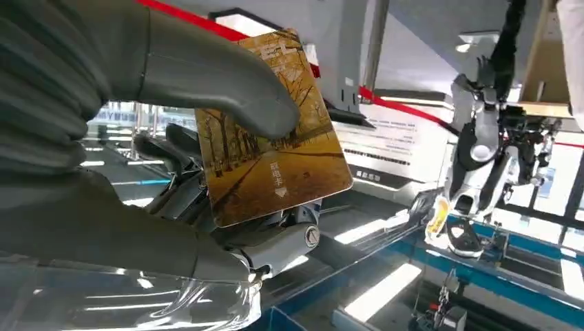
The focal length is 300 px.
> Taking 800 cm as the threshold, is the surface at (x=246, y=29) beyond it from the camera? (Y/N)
N
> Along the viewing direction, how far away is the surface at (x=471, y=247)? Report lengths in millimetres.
1797 mm
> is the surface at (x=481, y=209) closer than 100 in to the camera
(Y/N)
Y
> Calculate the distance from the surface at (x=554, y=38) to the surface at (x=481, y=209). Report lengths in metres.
1.233 m
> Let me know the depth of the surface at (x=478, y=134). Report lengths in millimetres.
1499 mm
